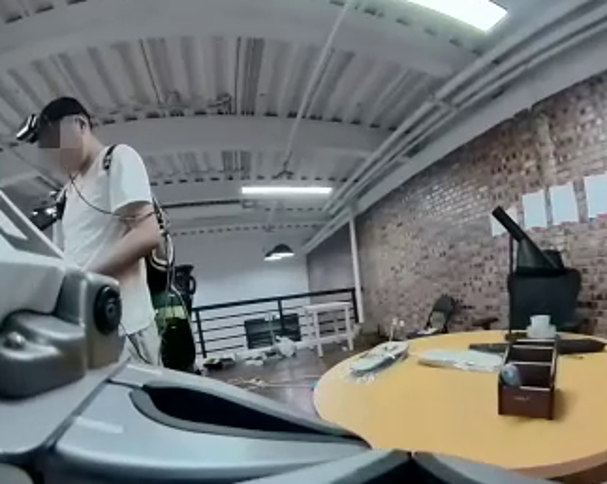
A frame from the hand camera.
How far into the scene is the table at [448, 408], counting from the camera?
A) 21 centimeters
B) 44 centimeters
B)
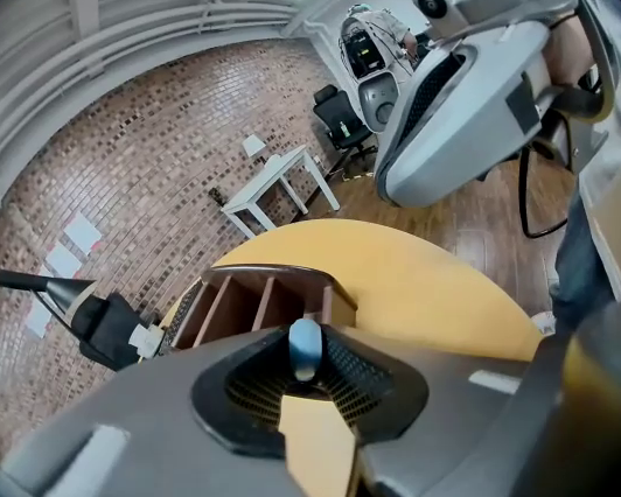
How far into the scene is the utility knife at [304, 344], counting from the camera?
A) 10 centimeters
B) 3 centimeters
C) 6 centimeters
D) 2 centimeters
A)
